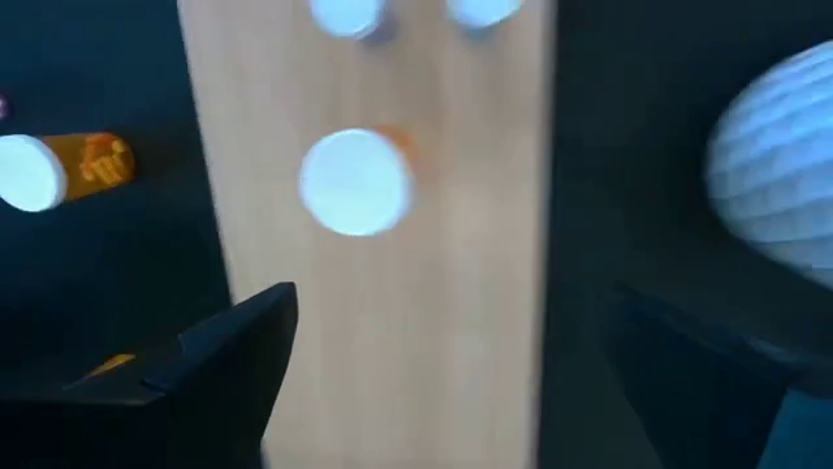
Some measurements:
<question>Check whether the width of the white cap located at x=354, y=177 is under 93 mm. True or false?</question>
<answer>True</answer>
